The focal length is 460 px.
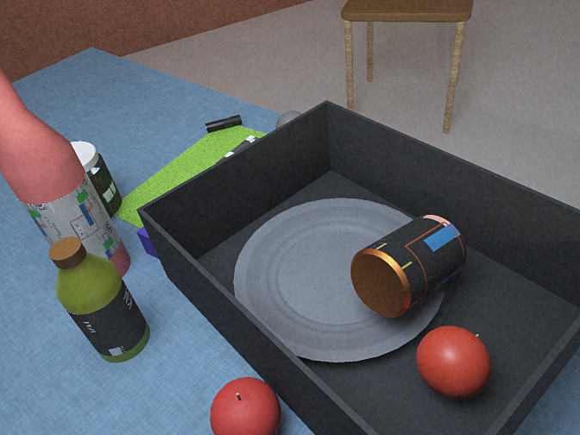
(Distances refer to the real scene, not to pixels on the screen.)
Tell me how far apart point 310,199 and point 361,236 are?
0.108m

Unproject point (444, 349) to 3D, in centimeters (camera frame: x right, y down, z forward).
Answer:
(13.7, 11.7, 41.0)

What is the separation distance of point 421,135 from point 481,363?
152.6 centimetres

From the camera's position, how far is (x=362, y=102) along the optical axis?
80.96 inches

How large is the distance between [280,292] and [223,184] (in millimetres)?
153

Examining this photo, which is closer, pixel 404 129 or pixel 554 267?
pixel 554 267

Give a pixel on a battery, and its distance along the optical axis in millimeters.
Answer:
[223, 123], 837 millimeters

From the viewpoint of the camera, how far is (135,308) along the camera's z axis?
50.8 cm

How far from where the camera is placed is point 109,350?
500 mm

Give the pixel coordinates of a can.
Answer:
[407, 265]

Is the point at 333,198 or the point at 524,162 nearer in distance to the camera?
the point at 333,198

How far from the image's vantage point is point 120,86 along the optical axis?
1032 millimetres

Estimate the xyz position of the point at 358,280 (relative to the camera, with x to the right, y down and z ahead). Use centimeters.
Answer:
(7.0, 6.5, 47.3)

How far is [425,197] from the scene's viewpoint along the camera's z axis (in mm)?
590

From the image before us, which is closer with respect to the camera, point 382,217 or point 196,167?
point 382,217

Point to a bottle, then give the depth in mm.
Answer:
(98, 301), 451 mm

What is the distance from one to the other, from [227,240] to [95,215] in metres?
0.172

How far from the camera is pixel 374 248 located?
1.475 ft

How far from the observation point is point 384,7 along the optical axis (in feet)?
5.294

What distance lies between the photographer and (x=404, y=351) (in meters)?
0.484
